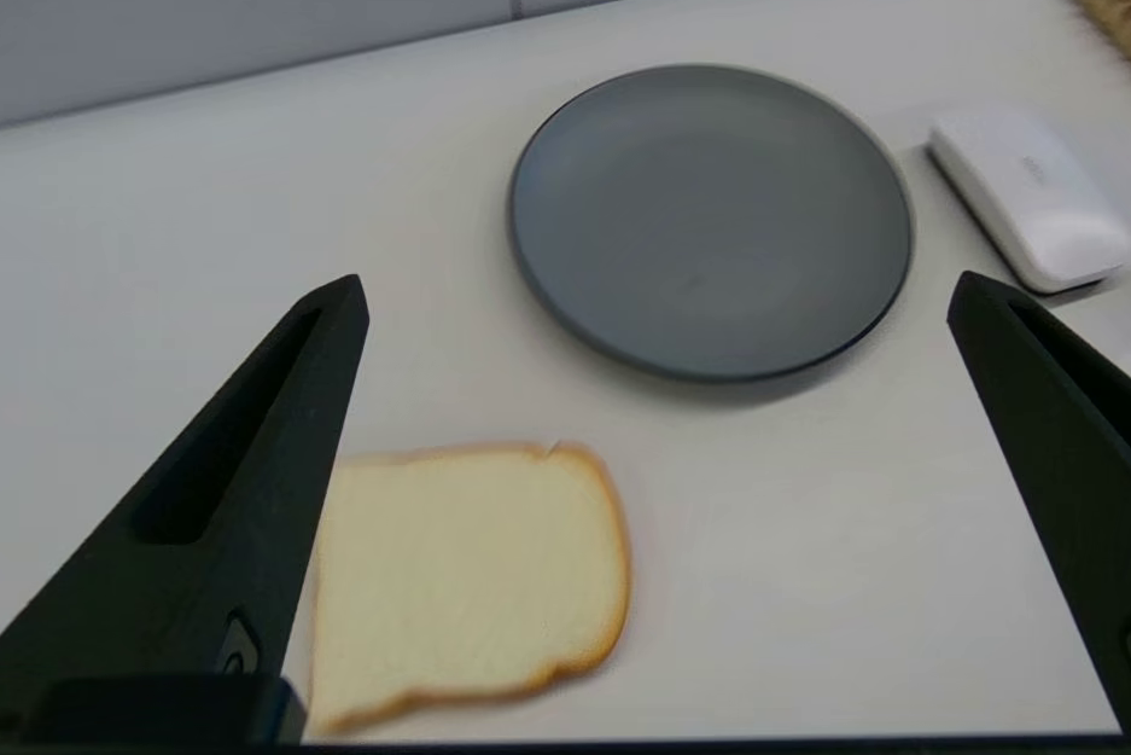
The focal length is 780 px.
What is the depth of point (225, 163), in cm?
48.4
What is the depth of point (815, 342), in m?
0.40
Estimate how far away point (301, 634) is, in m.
0.34
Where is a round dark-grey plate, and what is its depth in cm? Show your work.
Location: (709, 209)
Edges: (512, 184), (908, 263)
Apparent span = √((908 - 512)² + (263 - 184)²) = 404 px
Actual span ≈ 22.3 cm
Depth = focal length · actual span / apparent span = 780 · 22.3 / 404 = 43.1 cm
